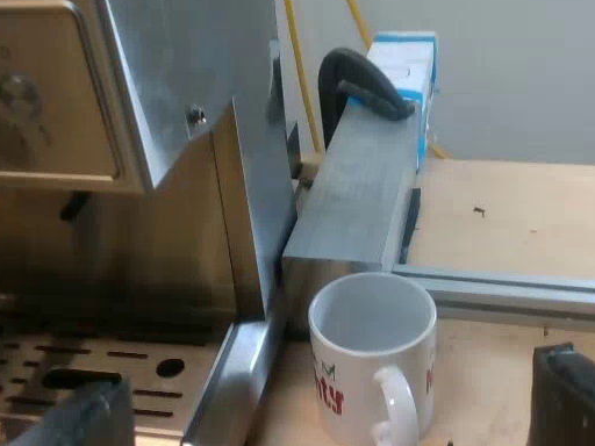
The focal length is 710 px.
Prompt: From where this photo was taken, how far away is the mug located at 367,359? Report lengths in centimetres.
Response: About 41.7 centimetres from the camera.

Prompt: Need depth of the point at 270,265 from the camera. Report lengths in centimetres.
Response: Roughly 51.8 centimetres.

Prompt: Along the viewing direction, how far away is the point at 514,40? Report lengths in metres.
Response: Close to 1.214 metres.

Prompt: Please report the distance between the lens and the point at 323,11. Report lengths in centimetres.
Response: Around 127.6 centimetres.

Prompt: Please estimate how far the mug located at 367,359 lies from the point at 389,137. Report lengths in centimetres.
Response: About 33.1 centimetres, straight-line.

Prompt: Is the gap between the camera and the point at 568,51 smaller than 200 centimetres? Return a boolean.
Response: true

